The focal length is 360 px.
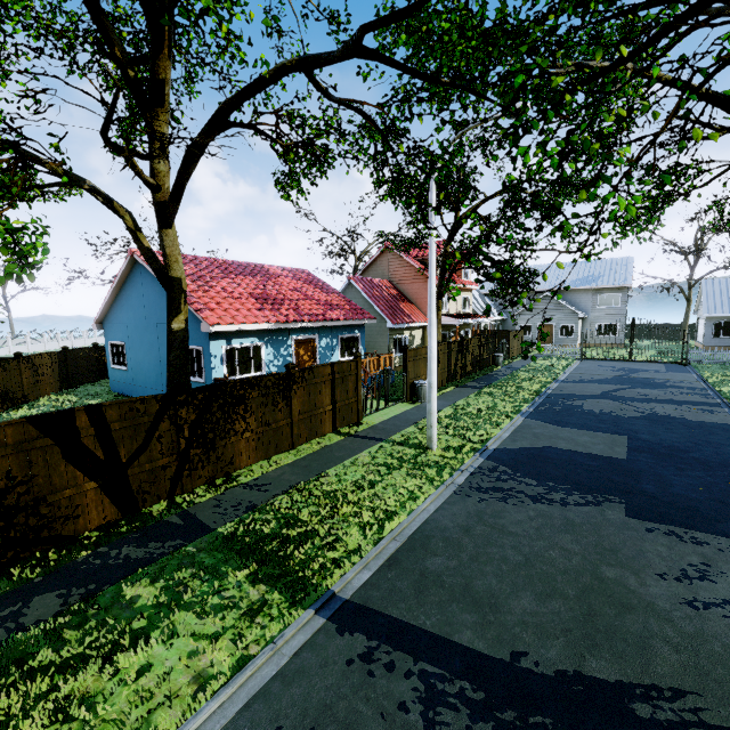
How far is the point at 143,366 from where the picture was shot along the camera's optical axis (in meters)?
17.2

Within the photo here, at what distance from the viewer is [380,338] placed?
2472cm

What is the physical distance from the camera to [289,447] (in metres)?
11.1

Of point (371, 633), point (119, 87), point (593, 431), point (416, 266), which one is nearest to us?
point (371, 633)

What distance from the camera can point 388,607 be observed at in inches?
208

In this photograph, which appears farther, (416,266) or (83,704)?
(416,266)

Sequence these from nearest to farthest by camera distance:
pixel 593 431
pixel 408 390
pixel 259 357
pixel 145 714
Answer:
1. pixel 145 714
2. pixel 593 431
3. pixel 259 357
4. pixel 408 390

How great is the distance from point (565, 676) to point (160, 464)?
7.86 m

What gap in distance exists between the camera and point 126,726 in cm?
379

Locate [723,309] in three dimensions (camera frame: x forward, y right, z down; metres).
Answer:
(32.75, 32.19, -4.96)

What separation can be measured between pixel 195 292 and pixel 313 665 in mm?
13526

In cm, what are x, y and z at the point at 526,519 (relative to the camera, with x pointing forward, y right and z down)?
(742, 328, 314)

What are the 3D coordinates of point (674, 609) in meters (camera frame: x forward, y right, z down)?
(5.11, 4.34, 3.43)

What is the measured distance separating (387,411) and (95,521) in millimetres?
10418

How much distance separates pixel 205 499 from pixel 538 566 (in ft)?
22.6

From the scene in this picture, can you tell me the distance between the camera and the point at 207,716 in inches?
153

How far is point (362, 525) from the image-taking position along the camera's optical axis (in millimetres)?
7254

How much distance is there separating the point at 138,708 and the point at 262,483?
16.8 feet

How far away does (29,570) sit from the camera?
607 cm

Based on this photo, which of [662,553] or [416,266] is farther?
[416,266]

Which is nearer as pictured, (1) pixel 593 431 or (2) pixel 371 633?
(2) pixel 371 633

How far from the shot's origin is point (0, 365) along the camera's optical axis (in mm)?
16109

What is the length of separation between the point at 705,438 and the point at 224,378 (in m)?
16.8
